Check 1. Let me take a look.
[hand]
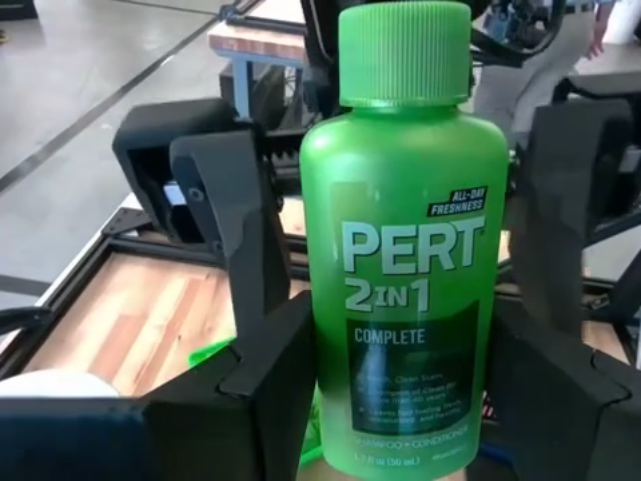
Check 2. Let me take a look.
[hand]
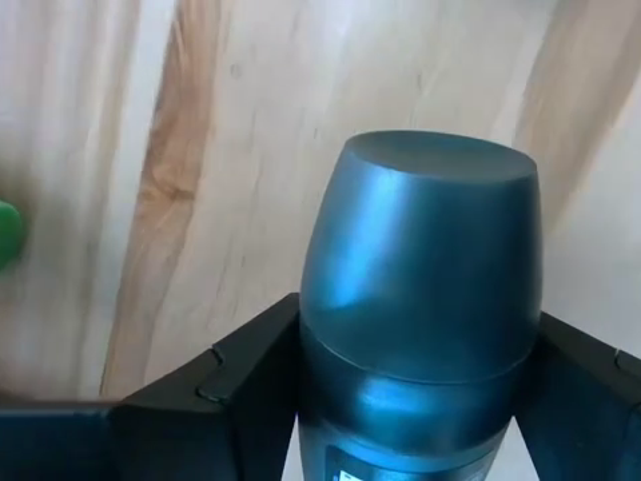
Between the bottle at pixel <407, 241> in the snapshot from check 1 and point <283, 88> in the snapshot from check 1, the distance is 2550 mm.
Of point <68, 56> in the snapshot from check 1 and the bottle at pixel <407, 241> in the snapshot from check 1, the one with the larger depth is point <68, 56> in the snapshot from check 1.
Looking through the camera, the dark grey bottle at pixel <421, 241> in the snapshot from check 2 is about 63 mm away.
